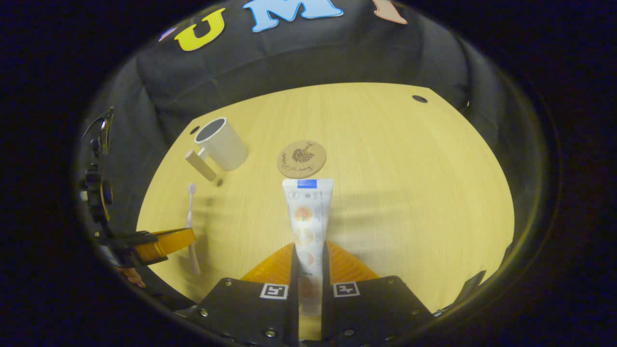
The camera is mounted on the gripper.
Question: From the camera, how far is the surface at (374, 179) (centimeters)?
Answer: 23.8 centimeters

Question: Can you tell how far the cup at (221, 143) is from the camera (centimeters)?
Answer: 24.7 centimeters

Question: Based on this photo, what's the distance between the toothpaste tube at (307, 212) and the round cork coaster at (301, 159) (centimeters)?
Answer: 19.4 centimeters

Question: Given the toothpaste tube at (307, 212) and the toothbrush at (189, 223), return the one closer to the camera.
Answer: the toothpaste tube

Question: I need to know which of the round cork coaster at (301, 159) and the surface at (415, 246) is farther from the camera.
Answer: the round cork coaster at (301, 159)

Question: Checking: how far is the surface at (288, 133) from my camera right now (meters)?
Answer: 0.349 meters

